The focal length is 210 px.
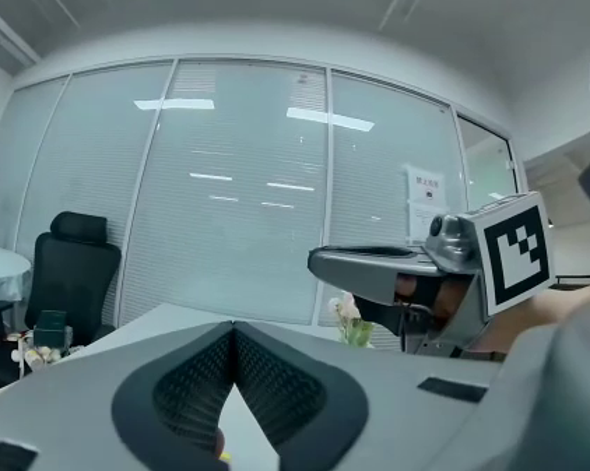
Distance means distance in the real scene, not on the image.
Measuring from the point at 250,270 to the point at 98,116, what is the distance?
153.4 centimetres

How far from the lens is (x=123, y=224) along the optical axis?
0.956 meters

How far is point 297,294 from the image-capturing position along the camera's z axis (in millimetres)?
1135

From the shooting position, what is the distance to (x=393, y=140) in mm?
1345

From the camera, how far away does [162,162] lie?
102.3 centimetres

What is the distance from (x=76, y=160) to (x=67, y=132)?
1.025ft

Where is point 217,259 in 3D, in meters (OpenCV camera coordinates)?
(-0.402, 0.132, 1.060)

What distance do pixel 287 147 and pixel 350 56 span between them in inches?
40.62

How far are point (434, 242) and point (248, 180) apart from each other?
3.452 ft

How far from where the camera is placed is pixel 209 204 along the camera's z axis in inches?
41.99

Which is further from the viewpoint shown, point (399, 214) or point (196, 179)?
point (399, 214)

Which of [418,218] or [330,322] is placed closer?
[330,322]

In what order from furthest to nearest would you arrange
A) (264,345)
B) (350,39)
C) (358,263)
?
1. (350,39)
2. (358,263)
3. (264,345)

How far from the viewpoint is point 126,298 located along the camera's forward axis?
3.079 feet

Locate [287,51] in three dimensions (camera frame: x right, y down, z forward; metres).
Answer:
(0.021, -1.355, 1.251)

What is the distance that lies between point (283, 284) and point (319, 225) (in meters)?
0.372

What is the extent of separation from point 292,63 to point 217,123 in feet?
2.368

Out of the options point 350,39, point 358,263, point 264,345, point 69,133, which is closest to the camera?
point 264,345

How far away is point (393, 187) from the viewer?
4.300 ft

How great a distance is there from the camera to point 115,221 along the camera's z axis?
94.5 centimetres

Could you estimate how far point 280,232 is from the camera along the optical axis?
3.725 ft

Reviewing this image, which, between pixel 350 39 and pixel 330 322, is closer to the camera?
pixel 330 322

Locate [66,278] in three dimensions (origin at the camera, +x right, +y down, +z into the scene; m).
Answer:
(-1.180, 0.278, 0.705)
